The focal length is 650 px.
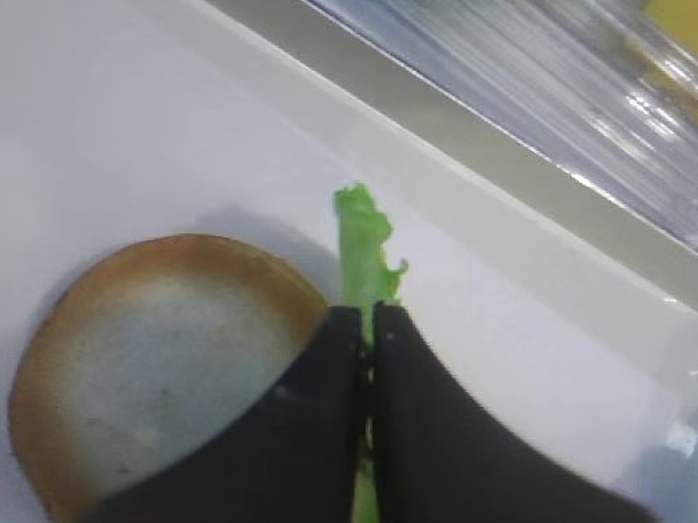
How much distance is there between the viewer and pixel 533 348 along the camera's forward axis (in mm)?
240

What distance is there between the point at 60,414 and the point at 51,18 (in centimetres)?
12.7

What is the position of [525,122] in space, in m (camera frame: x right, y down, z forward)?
(0.069, -0.055, 0.251)

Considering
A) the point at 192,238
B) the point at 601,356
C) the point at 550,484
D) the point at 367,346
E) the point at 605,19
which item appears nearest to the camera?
the point at 550,484

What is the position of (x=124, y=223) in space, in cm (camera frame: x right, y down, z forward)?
(-7.2, -1.2, 21.3)

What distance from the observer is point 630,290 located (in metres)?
0.252

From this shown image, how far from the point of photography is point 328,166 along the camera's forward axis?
0.760 feet

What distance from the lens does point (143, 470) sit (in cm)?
18.9

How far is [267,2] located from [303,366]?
164mm

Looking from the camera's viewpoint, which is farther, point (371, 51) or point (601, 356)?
point (601, 356)

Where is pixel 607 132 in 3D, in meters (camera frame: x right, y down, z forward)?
(0.102, -0.051, 0.252)

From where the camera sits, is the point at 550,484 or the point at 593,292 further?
the point at 593,292

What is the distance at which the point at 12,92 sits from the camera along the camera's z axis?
8.27 inches

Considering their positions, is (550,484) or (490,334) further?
(490,334)

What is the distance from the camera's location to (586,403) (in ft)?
0.792

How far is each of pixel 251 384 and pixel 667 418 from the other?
159 mm

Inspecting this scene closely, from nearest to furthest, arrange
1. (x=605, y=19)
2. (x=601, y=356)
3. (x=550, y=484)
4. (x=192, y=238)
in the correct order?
(x=550, y=484), (x=192, y=238), (x=605, y=19), (x=601, y=356)

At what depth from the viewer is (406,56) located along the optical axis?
0.244 meters

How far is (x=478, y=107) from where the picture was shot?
0.248m

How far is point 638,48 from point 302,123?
0.123m

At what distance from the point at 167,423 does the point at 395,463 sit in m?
0.135

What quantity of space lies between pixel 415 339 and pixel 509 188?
6.05 inches

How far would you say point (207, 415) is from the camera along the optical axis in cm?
19.5
